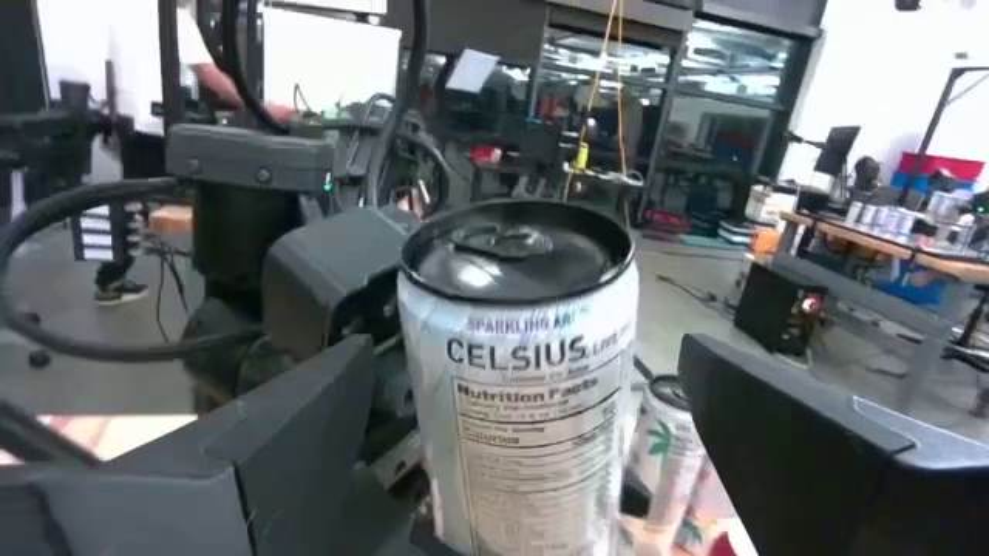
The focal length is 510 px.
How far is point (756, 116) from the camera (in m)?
4.722
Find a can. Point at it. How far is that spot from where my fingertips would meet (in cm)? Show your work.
Where the fingertips would meet: at (540, 358), depth ≈ 10.9 cm
Can: at (519, 275), depth ≈ 12.0 cm
Ahead = object depth − fingertip depth = 12.0 − 10.9 = 1.1 cm
Right of the fingertips ≈ -0.4 cm
Down from the fingertips ≈ -1.8 cm
Total distance = √(ahead² + right² + down²) = √(1.1² + (-0.4)² + (-1.8)²) = 2.1 cm
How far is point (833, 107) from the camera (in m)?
4.308
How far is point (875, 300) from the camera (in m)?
2.772
